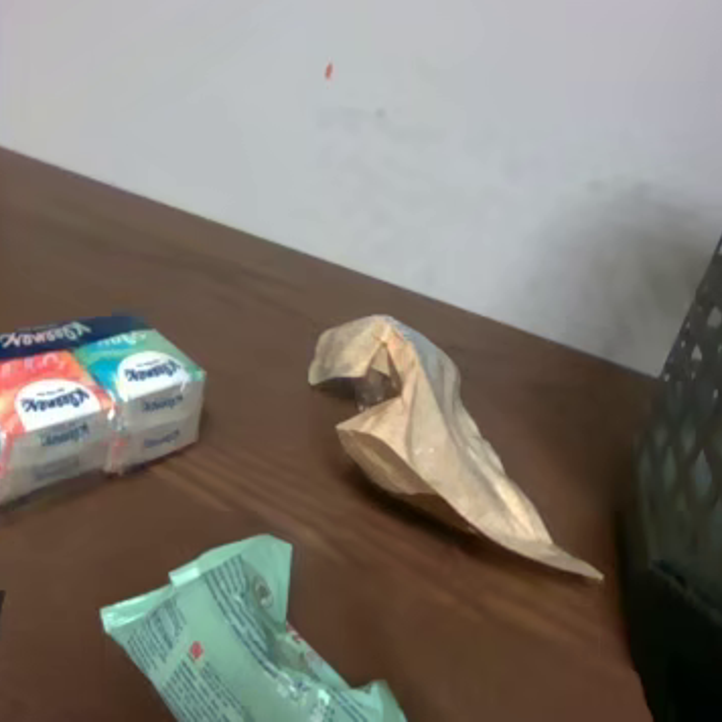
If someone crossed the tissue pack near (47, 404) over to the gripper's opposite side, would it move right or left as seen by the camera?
right
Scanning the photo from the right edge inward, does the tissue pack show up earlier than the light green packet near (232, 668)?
no
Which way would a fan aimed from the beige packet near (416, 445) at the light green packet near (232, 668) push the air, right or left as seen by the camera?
left
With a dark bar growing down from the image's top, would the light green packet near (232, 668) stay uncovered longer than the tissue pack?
yes
